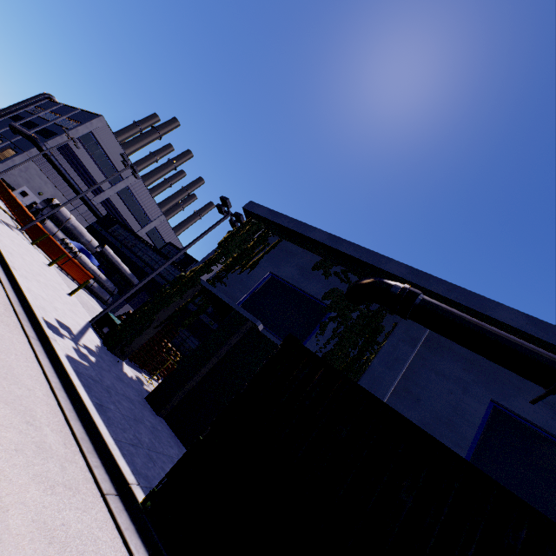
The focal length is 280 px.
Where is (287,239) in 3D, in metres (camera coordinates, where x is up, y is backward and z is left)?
(2.13, -15.35, -0.55)

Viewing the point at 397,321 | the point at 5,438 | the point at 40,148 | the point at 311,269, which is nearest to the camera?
the point at 5,438

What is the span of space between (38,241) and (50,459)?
21493 mm

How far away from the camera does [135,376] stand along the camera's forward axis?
12812mm

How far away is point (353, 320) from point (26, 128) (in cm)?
5354

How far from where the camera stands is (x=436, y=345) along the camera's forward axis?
10.4 m

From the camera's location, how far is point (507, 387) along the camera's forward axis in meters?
9.16

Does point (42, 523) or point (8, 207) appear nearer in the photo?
point (42, 523)

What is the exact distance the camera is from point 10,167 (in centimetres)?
3073

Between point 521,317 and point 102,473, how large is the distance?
1243 centimetres

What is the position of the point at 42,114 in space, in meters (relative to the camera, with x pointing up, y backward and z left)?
(25.55, -43.38, 36.80)

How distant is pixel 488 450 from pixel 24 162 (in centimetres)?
4548

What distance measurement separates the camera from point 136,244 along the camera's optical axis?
33.5 meters

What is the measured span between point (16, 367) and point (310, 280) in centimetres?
1057

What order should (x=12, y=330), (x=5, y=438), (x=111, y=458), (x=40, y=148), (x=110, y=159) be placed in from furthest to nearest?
(x=110, y=159), (x=40, y=148), (x=12, y=330), (x=111, y=458), (x=5, y=438)

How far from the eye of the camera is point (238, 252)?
48.9 feet

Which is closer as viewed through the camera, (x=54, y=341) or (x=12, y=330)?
(x=12, y=330)

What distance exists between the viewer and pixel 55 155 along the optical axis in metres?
34.5

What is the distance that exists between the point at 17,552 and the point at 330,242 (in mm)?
12441

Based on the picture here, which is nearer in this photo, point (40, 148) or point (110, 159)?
point (40, 148)

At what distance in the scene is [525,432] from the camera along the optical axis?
8453 mm

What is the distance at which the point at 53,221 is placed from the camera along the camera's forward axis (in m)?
27.2

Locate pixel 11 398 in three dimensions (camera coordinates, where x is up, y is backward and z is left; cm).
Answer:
(-211, -487, 467)
